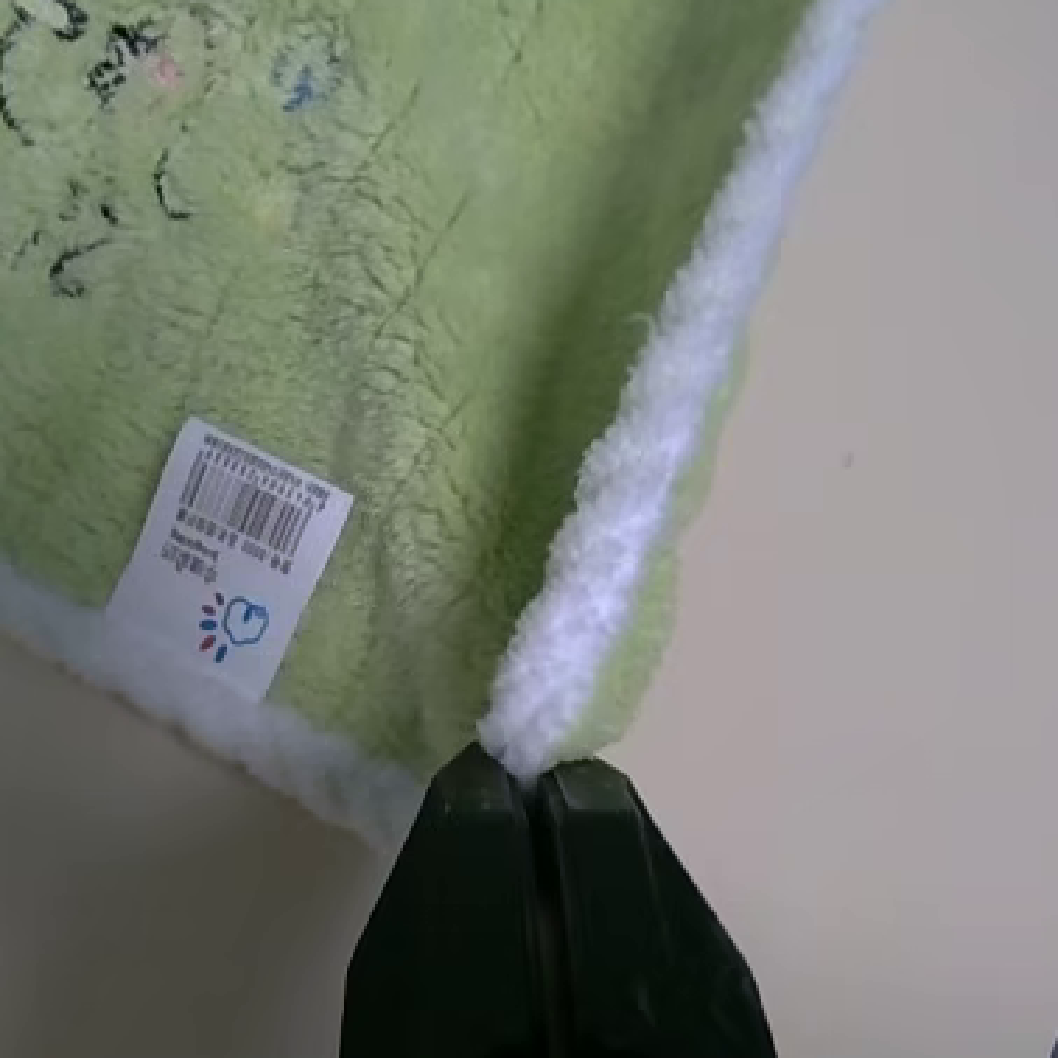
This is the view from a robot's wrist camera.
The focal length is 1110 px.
<question>Could you tell me whether the white tag near (233, 549) would fit into a gap 10 mm wide? Yes or no?</question>
<answer>no</answer>
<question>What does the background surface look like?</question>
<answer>It is a plain, smooth, pale beige-grey surface.</answer>
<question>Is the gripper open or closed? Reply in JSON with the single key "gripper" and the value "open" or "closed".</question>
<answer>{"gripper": "closed"}</answer>
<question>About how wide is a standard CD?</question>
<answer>About 12 centimetres.</answer>
<question>Depth to the white tag near (233, 549), please. [millimetres]</question>
<answer>The camera is 153 mm from the white tag near (233, 549).</answer>
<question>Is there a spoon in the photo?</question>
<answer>No, there isn't.</answer>
